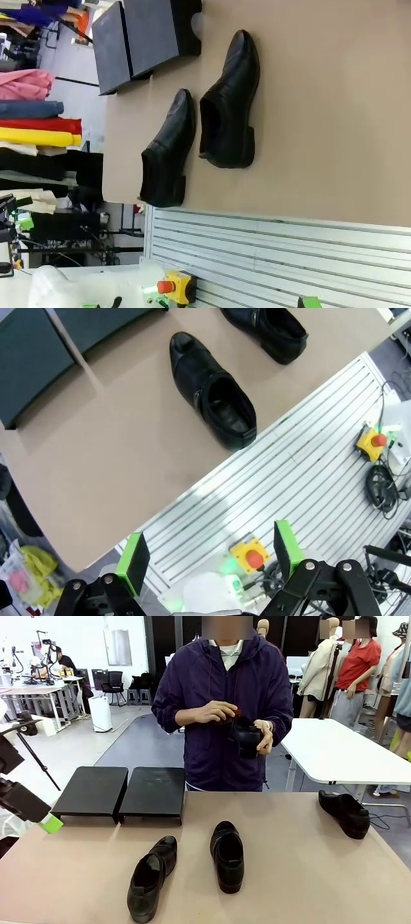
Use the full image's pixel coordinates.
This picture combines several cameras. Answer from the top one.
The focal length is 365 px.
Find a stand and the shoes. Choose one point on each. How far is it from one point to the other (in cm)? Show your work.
Stand: pixel (149, 24), depth ≈ 82.2 cm
Shoes: pixel (169, 148), depth ≈ 78.6 cm
Gap in the image plane ≈ 32.9 cm
Depth gap = 82.2 − 78.6 = 3.6 cm
Total distance = √(gap in the image plane² + depth gap²) = √(32.9² + 3.6²) = 33.1 cm
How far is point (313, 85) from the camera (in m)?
0.553
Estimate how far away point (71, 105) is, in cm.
411.6
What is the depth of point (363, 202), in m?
0.485
